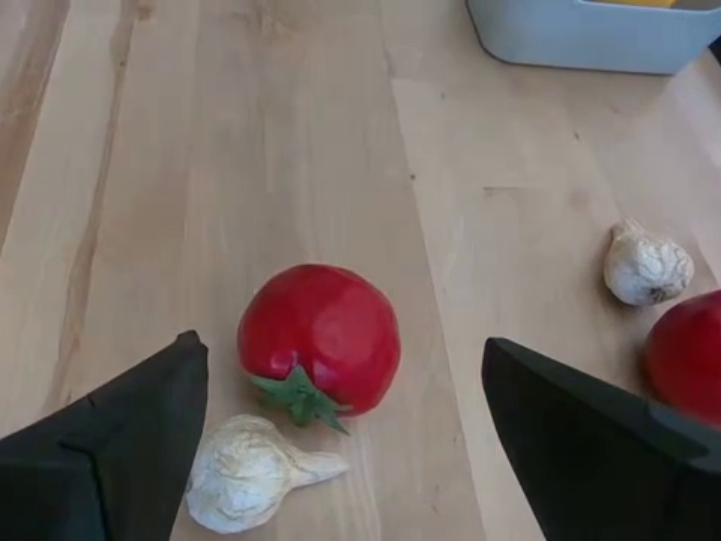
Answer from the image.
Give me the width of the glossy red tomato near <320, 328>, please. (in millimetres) 67 millimetres.
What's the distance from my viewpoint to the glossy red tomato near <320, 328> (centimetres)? 18.8 centimetres.
